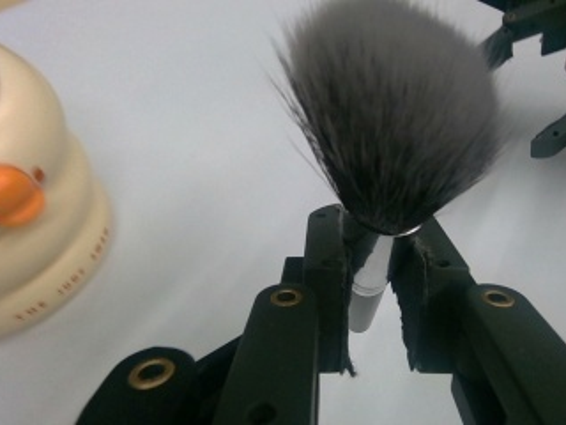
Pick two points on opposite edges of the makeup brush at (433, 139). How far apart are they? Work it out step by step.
Physical size ~ 3.3 cm
Edge pixels: (324, 171), (494, 122)
Apparent size = sqrt((494 - 324)**2 + (171 - 122)**2) = 177 px
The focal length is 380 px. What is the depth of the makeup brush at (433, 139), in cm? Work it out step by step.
Distance from the camera = focal length * physical size / apparent size = 380 * 3.3 / 177 = 7.1 cm
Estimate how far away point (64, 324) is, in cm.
18.3
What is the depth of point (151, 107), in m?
0.270
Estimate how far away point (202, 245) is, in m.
0.220
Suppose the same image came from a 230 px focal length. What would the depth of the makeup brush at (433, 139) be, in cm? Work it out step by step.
Distance from the camera = focal length * physical size / apparent size = 230 * 3.3 / 177 = 4.3 cm
